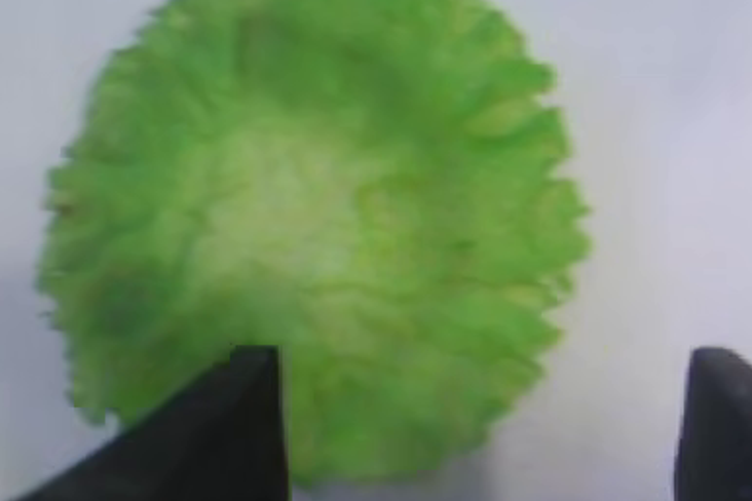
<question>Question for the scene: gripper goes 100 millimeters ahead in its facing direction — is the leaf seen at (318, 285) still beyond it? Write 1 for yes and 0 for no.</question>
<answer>0</answer>
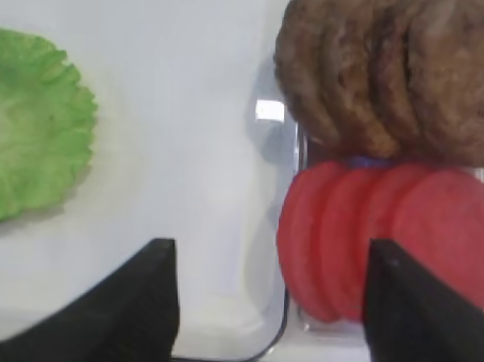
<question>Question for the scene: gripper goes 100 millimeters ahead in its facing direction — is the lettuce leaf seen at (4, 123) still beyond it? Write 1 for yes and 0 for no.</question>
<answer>1</answer>
